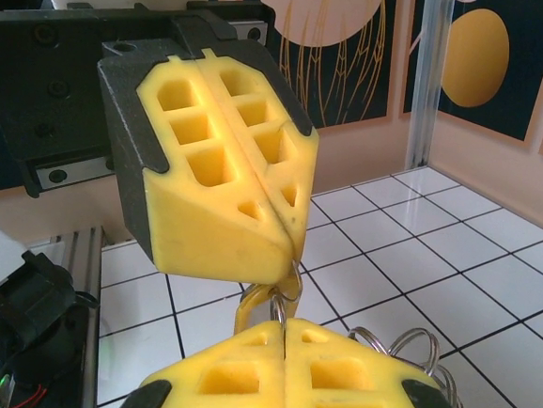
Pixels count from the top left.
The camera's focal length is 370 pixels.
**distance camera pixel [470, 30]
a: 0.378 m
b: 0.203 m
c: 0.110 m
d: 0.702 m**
d: 0.702 m

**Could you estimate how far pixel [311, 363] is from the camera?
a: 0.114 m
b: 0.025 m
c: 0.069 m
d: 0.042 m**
c: 0.069 m

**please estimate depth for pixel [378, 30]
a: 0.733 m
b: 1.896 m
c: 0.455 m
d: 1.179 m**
a: 0.733 m

